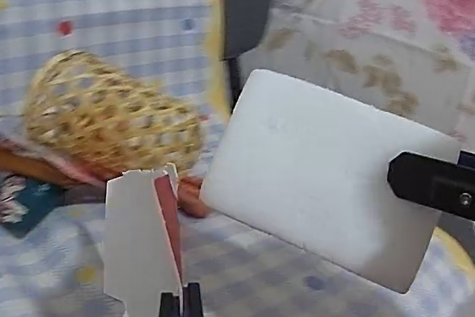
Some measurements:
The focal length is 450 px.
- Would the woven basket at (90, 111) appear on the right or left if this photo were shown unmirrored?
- left
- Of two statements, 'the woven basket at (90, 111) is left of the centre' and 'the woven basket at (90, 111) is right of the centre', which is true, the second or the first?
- the first
